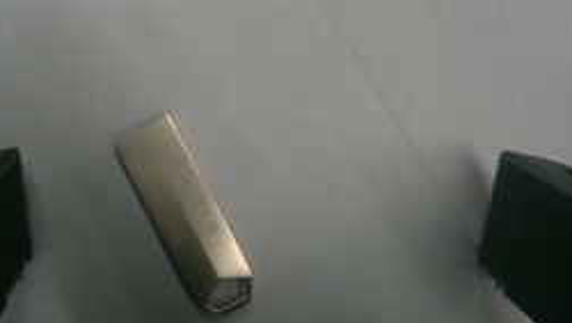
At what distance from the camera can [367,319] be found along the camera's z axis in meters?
0.102

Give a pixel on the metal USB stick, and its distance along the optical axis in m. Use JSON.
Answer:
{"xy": [184, 211], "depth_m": 0.095}

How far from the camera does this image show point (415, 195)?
10.5 cm

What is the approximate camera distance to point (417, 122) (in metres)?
0.106

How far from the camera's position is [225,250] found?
9.5cm

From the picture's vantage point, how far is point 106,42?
9.7cm

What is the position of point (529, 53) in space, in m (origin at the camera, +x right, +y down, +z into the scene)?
(0.049, -0.022, 0.109)

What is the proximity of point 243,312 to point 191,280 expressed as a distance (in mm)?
13

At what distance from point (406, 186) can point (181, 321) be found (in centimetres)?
5.2

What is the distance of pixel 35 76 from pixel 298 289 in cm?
6.8

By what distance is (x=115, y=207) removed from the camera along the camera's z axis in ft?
0.313

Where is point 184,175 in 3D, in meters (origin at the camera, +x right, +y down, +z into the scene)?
(-0.020, 0.003, 0.096)

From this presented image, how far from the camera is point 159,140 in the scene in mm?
95

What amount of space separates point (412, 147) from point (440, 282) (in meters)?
0.027

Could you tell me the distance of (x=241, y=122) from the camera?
100 mm
